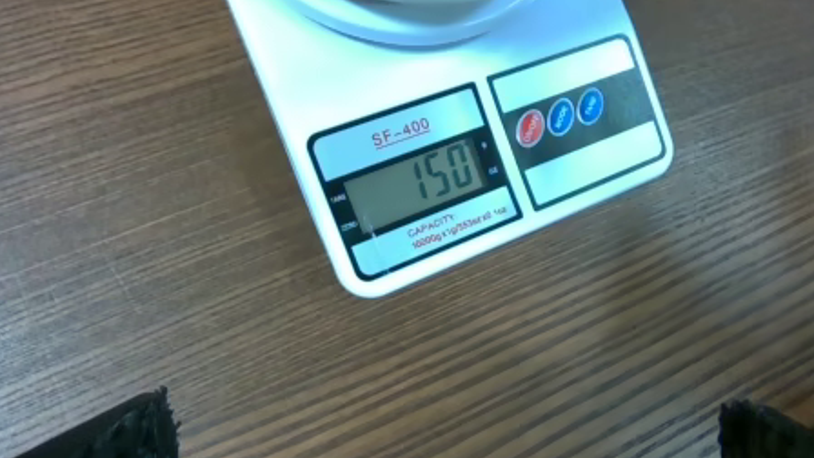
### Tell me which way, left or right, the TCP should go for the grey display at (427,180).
left

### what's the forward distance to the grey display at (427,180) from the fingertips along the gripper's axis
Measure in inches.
5.2 in

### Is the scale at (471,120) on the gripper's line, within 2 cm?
yes

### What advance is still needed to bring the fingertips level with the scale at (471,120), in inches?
5.8 in

